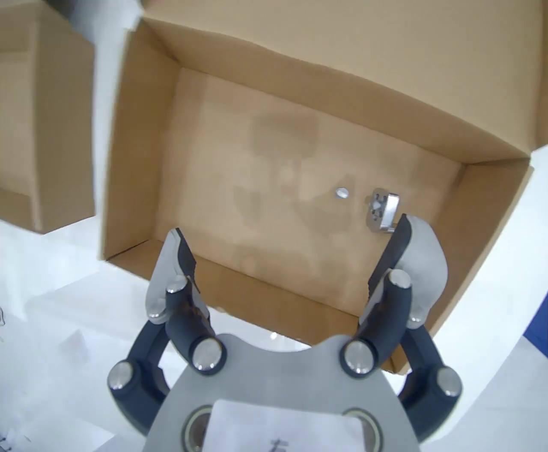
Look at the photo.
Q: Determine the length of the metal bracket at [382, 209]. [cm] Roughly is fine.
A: Probably 4 cm.
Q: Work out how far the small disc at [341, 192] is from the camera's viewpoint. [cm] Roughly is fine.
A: Somewhere near 21 cm.
